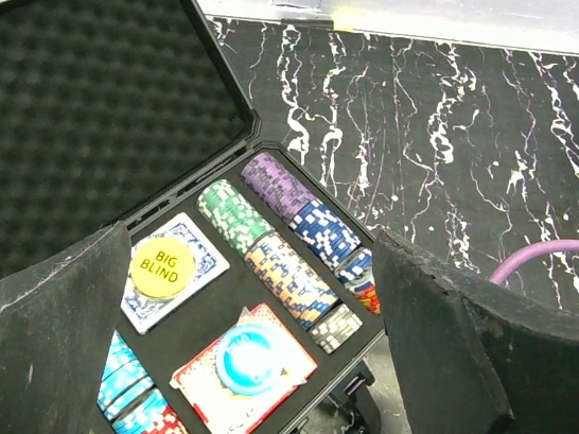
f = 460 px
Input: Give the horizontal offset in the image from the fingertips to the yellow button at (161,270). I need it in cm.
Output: Left 7.2cm
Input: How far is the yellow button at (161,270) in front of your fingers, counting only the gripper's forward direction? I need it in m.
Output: About 0.100m
